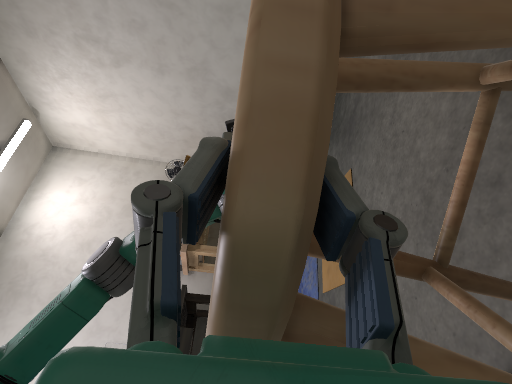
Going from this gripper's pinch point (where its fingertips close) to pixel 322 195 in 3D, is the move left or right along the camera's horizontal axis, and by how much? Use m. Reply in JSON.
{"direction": "right", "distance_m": 0.021}

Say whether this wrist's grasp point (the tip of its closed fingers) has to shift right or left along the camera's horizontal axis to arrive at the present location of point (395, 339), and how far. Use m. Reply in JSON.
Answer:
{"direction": "right", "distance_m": 0.028}

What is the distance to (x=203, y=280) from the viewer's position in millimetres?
3021

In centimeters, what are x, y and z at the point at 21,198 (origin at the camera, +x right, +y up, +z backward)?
(-243.9, -6.8, -316.3)

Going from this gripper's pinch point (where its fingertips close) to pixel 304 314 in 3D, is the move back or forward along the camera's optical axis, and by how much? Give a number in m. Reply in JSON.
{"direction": "forward", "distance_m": 0.035}

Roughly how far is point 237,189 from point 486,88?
0.392 meters

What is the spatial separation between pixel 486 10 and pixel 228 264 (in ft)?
0.469

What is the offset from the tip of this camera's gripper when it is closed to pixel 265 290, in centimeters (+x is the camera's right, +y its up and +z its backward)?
(-0.1, -3.8, 2.5)

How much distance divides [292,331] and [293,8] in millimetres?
144

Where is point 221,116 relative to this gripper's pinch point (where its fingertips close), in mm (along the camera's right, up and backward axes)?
(-350, 751, -2917)

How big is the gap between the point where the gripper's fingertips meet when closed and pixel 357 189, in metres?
1.163

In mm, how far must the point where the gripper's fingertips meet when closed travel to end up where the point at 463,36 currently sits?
105

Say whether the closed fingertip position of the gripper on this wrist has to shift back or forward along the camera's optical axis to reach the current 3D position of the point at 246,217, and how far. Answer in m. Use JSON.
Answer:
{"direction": "back", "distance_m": 0.034}

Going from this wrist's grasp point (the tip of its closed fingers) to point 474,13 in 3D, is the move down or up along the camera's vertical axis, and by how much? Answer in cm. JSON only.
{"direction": "up", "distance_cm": 6.8}

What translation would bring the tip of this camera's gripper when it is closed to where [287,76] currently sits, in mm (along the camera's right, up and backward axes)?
(5, 30, 36)

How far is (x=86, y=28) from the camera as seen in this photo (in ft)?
7.773

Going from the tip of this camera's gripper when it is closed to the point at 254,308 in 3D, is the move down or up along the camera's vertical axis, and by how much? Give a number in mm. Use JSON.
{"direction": "down", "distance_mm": 45}

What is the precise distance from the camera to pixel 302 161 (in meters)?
0.092

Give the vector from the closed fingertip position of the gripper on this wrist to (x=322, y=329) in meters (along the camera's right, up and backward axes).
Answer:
(0.031, -0.077, -0.032)

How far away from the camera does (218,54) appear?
8.154 ft
